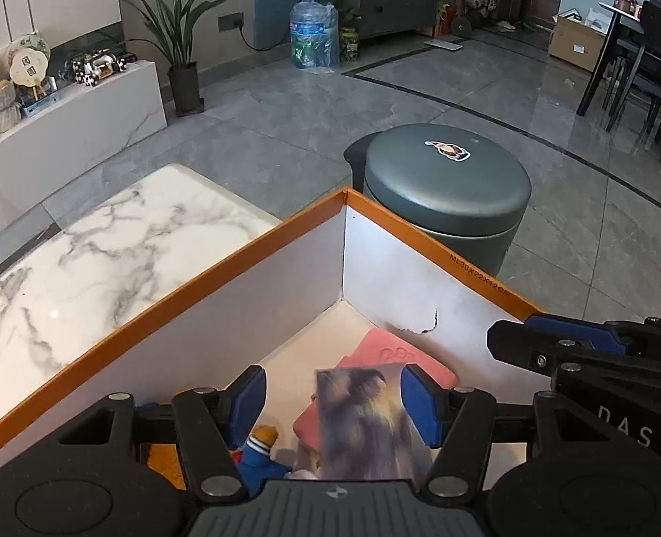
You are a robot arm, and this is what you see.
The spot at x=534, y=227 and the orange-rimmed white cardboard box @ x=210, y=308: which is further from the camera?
The spot at x=534, y=227.

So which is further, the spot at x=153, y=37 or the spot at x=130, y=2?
The spot at x=153, y=37.

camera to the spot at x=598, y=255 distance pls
About 975 millimetres.

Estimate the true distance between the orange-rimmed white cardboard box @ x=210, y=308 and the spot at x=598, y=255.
About 1172 millimetres.

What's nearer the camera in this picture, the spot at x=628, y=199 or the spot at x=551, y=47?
The spot at x=628, y=199.

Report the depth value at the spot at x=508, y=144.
About 1421 millimetres.

